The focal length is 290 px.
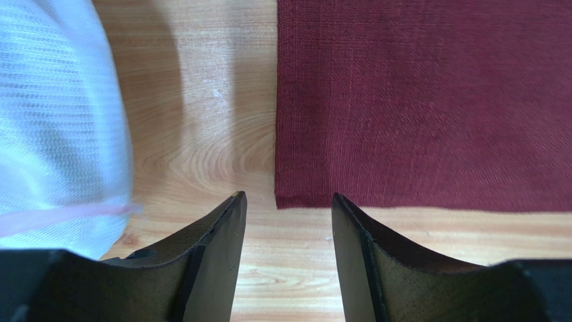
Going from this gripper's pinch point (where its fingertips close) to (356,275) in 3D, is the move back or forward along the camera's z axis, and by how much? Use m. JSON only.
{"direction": "back", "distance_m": 0.056}

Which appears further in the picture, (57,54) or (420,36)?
(420,36)

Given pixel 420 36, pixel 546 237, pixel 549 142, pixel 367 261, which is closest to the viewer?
pixel 367 261

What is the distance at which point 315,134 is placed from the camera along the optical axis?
5.95 inches

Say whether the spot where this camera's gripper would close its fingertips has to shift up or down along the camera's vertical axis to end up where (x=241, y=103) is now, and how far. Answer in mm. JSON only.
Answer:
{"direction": "up", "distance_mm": 49}

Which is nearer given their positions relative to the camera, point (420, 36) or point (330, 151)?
point (420, 36)

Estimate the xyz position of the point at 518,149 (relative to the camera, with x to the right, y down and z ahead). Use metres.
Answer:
(0.123, -0.008, 0.155)

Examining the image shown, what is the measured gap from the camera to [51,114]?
0.092m

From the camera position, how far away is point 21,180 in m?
0.095

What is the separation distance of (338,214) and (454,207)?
0.087 meters

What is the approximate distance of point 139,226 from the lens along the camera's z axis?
176mm

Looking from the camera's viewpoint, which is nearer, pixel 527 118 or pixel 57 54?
pixel 57 54

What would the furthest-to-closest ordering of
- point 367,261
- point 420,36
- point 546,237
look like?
point 546,237, point 420,36, point 367,261

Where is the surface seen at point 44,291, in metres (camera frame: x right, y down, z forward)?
(-0.027, 0.014, 0.031)

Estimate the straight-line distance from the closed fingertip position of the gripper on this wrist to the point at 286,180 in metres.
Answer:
0.016

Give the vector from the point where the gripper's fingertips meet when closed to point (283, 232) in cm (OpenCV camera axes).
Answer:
(-0.3, 2.4, 3.0)

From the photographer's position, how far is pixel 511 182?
164 millimetres

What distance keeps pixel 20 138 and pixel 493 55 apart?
0.622ft

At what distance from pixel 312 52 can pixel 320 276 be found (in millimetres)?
143

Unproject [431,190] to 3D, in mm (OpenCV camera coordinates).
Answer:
(81, 15, 166)

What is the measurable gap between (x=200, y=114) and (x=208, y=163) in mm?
27

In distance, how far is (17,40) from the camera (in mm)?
83

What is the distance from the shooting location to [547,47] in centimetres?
13.3

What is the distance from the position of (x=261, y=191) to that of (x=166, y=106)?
0.067m

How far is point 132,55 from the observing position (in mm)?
133

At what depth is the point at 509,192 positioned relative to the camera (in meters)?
0.167

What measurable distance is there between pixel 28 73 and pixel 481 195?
212 millimetres
